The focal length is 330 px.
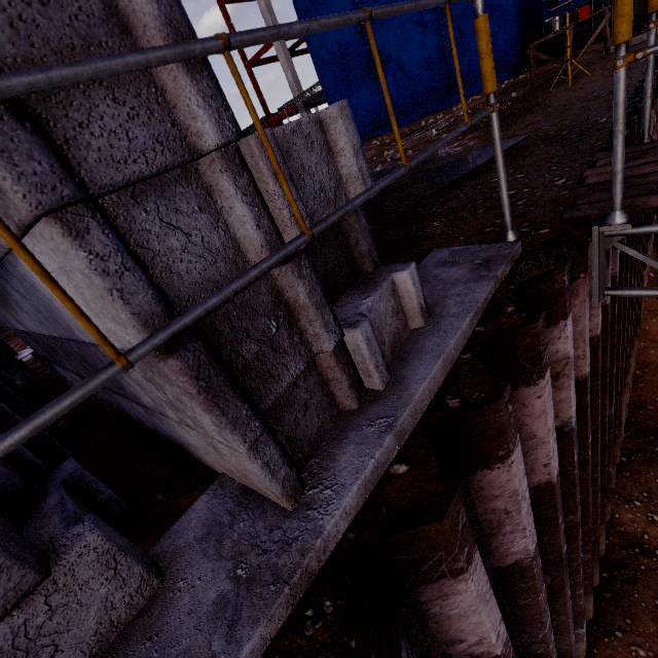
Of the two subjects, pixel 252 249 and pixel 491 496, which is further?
pixel 491 496

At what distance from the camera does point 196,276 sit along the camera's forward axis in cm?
100

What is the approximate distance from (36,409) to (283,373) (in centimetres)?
206

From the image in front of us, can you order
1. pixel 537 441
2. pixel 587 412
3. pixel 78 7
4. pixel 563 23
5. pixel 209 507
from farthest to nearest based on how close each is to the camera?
pixel 563 23 > pixel 587 412 > pixel 537 441 > pixel 209 507 > pixel 78 7

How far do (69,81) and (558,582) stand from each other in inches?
163

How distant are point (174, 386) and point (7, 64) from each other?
0.76 metres

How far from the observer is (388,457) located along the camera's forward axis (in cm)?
126

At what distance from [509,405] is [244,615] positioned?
1.15 m

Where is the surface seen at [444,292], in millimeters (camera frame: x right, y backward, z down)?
(685, -1947, -216)

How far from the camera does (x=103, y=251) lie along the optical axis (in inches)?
30.4

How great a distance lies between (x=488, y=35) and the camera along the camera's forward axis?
167cm

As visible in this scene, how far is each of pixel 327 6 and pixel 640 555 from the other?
986 inches

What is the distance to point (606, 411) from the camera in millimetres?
3818

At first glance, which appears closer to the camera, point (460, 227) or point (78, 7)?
point (78, 7)

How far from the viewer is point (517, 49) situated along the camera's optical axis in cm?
1426

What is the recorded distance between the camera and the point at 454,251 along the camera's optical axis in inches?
92.4

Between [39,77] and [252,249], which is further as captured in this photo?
[252,249]

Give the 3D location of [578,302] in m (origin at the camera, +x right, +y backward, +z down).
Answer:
(1.72, -2.27, -0.18)

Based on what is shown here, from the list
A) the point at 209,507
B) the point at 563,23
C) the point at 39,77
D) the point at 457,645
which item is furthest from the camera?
the point at 563,23

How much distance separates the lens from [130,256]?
2.67 ft

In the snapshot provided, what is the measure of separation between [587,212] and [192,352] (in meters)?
2.48

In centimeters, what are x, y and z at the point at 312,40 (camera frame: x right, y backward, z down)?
(-100, -1941, -1701)

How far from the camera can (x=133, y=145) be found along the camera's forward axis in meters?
0.80
